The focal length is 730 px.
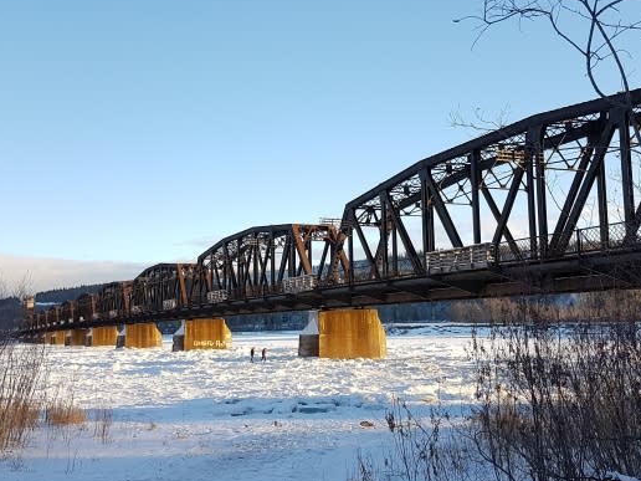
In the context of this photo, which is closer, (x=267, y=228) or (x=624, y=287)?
(x=624, y=287)

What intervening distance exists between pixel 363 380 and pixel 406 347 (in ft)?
142

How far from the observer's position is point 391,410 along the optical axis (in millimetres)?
18403

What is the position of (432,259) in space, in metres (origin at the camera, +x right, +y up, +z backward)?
(5.28, -0.87, -33.95)

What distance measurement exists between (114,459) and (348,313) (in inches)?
1474

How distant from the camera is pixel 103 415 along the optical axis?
60.6 ft

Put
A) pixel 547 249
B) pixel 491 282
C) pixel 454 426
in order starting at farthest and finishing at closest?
pixel 491 282
pixel 547 249
pixel 454 426

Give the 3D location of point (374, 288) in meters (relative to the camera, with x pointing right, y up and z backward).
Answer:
(3.06, -2.73, -40.93)

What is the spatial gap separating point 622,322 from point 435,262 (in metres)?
25.0

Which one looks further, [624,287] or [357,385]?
[357,385]

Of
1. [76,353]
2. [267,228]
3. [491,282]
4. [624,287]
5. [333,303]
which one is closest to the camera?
[624,287]

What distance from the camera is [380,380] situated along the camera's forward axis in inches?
1155

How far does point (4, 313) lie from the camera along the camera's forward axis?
15.3 meters

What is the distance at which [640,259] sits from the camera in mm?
10046

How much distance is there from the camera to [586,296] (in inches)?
404

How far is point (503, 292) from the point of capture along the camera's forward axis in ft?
102

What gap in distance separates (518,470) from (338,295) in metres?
36.3

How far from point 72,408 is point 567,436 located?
46.7 ft

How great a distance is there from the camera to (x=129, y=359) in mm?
58907

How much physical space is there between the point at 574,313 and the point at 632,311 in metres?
1.62

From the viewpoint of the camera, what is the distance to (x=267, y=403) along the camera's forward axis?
22170mm

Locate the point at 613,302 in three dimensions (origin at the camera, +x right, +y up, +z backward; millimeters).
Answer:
(3859, -820, -9489)

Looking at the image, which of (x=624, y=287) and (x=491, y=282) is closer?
(x=624, y=287)
